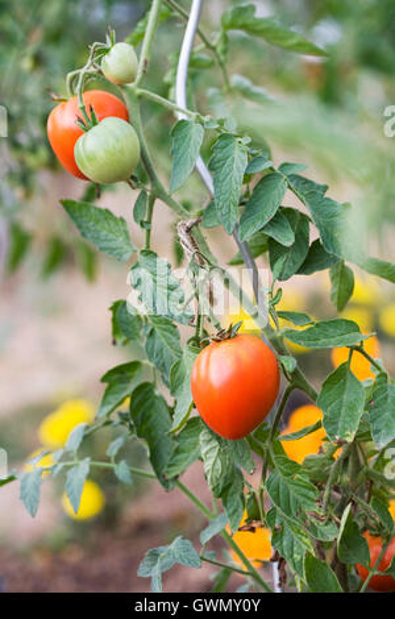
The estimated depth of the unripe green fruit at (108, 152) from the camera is 26.6 inches.
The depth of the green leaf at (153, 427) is 30.9 inches.
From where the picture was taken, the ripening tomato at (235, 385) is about 26.5 inches away.
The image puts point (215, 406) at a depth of 26.8 inches.
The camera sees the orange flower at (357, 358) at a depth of 35.9 inches.
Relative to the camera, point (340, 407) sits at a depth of 27.5 inches.
